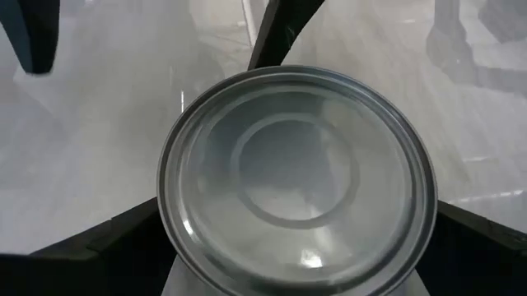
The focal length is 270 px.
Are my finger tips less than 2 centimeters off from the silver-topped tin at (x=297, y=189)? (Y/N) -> N
